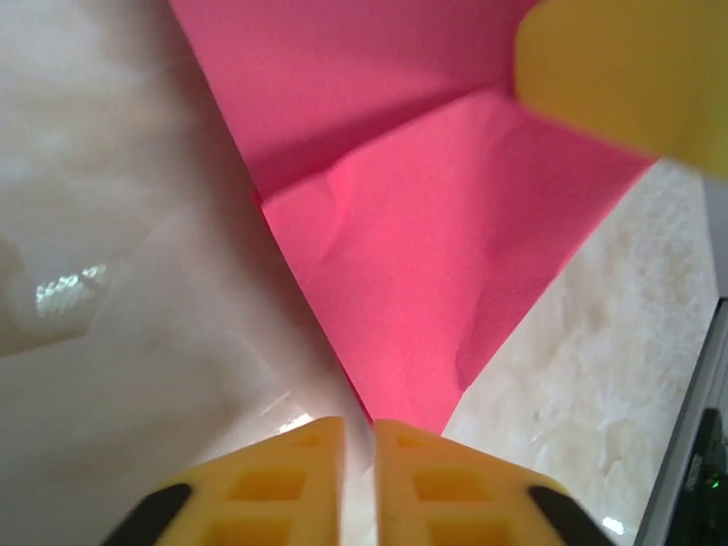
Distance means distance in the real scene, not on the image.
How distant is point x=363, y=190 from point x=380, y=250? 0.015 m
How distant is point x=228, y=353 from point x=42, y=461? 0.038 m
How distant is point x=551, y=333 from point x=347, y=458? 0.131 m
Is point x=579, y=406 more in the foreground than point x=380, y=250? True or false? false
